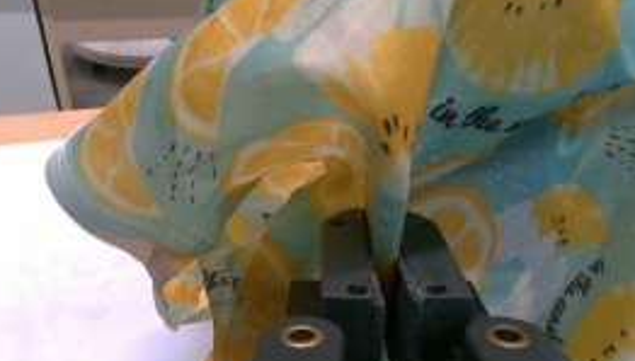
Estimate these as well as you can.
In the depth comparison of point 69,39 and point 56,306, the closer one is point 56,306.
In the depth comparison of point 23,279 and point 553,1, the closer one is point 553,1.
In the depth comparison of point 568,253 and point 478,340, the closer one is point 478,340.
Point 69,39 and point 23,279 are 124.6 cm apart.
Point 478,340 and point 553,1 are 6.5 cm apart.
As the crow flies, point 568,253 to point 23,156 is 44.3 cm.
